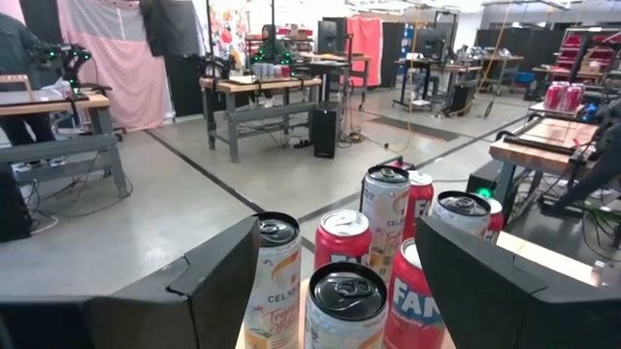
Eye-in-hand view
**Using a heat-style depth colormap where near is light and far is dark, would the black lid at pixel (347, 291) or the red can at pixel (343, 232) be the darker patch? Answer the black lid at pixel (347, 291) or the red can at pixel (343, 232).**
The red can

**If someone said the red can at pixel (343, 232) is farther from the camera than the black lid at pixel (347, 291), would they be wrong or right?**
Right

